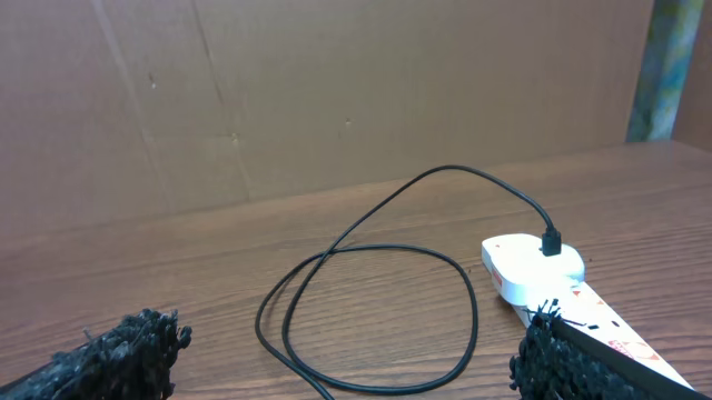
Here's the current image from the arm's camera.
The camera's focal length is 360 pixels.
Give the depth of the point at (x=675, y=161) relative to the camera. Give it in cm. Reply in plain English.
Along the camera's viewing axis, the point at (x=675, y=161) is 51.8 centimetres out.

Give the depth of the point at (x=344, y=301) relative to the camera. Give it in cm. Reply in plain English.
Along the camera's viewing axis, the point at (x=344, y=301) is 38.8 centimetres out.

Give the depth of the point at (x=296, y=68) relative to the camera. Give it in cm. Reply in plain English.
Along the camera's viewing axis, the point at (x=296, y=68) is 55.7 centimetres out.

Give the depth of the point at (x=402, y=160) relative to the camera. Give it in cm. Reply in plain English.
Along the camera's viewing axis, the point at (x=402, y=160) is 61.9 centimetres out.

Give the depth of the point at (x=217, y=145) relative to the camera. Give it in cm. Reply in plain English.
Along the camera's viewing axis, the point at (x=217, y=145) is 60.8 centimetres out.

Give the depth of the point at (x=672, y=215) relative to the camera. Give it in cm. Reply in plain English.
Along the camera's viewing axis, the point at (x=672, y=215) is 41.3 centimetres out.

